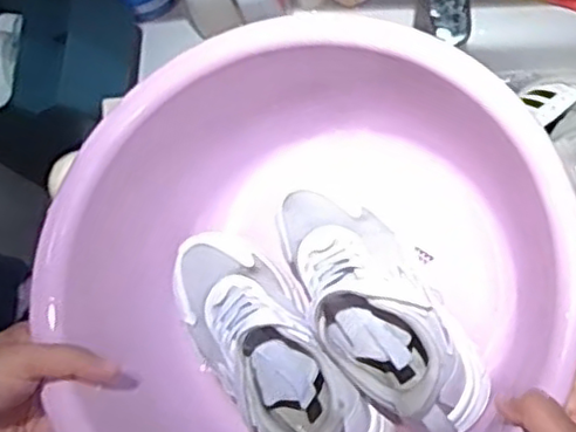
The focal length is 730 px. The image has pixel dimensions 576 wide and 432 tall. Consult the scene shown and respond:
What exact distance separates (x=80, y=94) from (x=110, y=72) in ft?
0.137

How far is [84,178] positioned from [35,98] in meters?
0.247

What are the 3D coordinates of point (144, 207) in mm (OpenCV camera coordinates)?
(-108, -6, 615)

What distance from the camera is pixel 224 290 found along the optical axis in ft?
2.031

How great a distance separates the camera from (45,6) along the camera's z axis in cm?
81.5

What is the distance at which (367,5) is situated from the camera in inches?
33.88

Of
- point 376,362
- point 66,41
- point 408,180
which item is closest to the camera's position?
point 376,362

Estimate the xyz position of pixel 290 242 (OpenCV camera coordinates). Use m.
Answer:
(0.005, 0.022, 0.608)

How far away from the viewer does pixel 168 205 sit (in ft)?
2.068

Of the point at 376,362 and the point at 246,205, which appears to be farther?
the point at 246,205

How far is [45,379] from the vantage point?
552 mm

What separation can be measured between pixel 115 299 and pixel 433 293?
0.838 ft

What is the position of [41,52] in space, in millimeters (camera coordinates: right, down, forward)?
(-238, -163, 811)

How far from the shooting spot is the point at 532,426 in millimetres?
422

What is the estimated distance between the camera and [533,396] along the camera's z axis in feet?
1.411

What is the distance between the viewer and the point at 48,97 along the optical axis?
2.629ft

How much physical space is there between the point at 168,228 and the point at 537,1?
19.77 inches

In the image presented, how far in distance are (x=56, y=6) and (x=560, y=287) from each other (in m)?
0.606

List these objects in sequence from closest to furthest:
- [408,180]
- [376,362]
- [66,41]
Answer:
[376,362] → [408,180] → [66,41]

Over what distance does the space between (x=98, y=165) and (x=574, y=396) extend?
0.387 m

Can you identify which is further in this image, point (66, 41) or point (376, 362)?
point (66, 41)

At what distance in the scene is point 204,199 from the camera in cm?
67.3

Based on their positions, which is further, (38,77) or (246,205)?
(38,77)
